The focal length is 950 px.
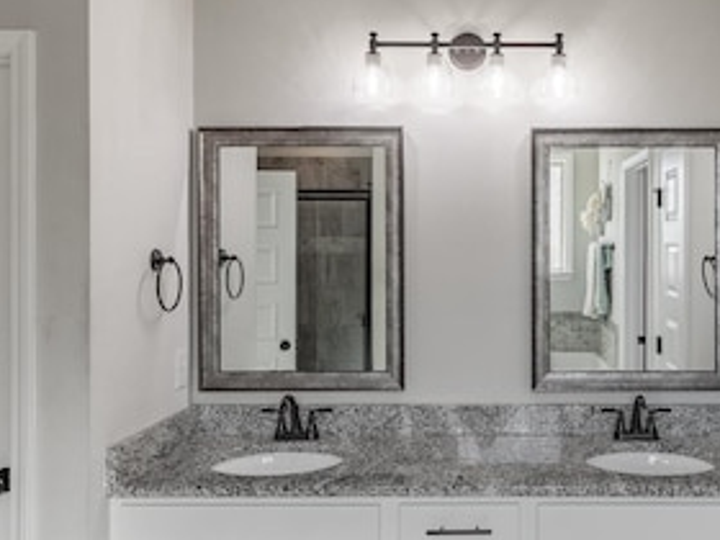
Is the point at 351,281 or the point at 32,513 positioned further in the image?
the point at 351,281

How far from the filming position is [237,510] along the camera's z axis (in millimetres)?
2583

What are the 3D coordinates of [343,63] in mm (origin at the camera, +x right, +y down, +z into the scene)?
(-48, -686, 3192)

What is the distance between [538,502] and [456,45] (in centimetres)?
151

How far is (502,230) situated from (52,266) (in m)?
1.43

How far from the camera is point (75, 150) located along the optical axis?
2.45 m

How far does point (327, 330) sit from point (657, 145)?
126 centimetres

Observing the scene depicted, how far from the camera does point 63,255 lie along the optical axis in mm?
2453

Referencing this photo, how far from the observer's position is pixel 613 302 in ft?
10.2

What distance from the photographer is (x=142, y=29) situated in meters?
2.83

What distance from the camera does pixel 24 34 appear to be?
8.08 ft

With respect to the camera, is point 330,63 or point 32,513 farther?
point 330,63

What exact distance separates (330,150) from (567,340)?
1.01 meters

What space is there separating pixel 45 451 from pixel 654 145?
2075 mm

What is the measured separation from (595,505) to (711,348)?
2.82 feet

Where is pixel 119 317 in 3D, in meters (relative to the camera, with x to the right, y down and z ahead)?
(-0.65, 0.13, 2.65)

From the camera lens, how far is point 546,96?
313 cm

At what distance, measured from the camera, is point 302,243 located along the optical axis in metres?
3.21

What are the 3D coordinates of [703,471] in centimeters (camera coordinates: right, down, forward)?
(99, 58, 265)

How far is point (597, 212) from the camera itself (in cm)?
310

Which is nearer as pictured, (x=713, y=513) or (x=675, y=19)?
(x=713, y=513)
